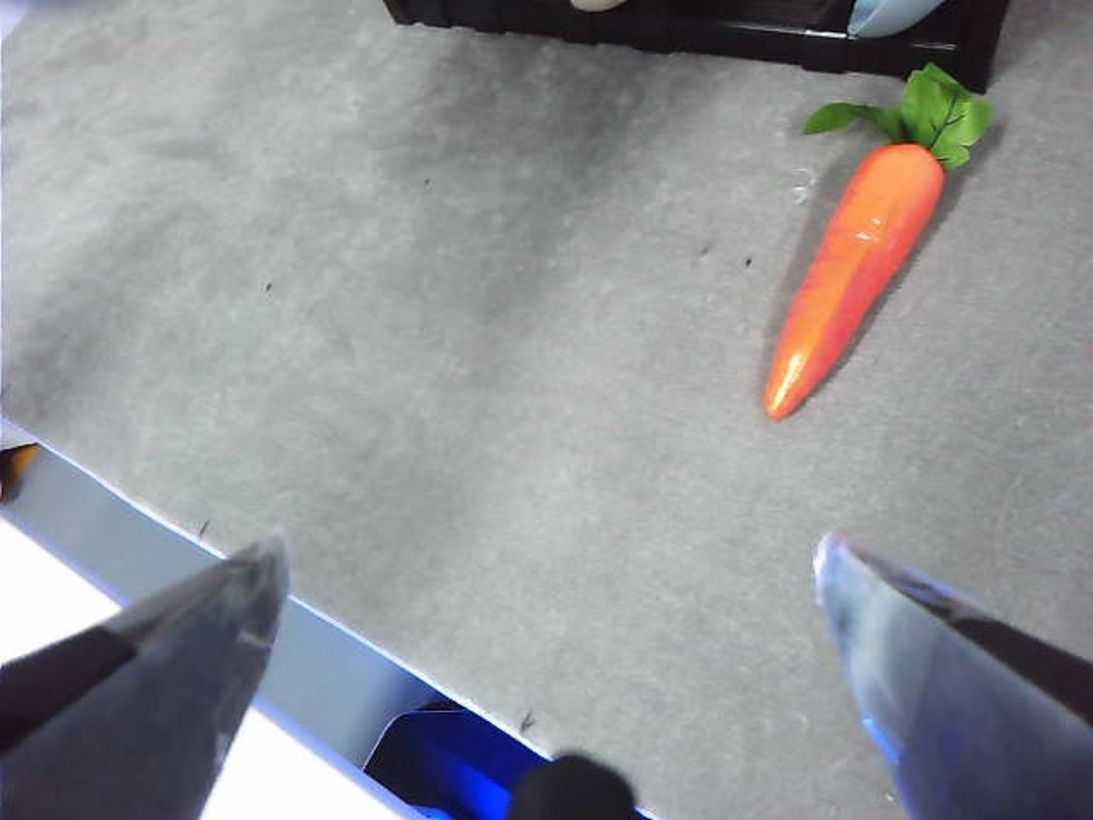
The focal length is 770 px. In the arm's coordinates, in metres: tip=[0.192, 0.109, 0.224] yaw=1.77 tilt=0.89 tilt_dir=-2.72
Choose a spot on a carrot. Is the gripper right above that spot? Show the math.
Carrot: pixel (854, 263)
Where the gripper would land: (693, 712)
Offset right in the picture ≈ 0.091 m
Offset up in the picture ≈ 0.181 m
Picture right, in the arm's axes = (cos(yaw), sin(yaw)) = (cos(1.77), sin(1.77)) = (-0.198, 0.980)
Picture up, in the arm's axes = (-sin(yaw), cos(yaw)) = (-0.980, -0.198)
Move = offset right · picture right + offset up · picture up = 0.091 · (-0.198, 0.980) + 0.181 · (-0.980, -0.198) = (-0.195, 0.053) m
Goal = tip + move = (0.192, 0.109) + (-0.195, 0.053) = (-0.003, 0.162) m
Length of the move = √((-0.195)² + 0.053²) = 0.202 m
Lined up (within 0.02 m)? 0.202 ≥ 0.02, so no
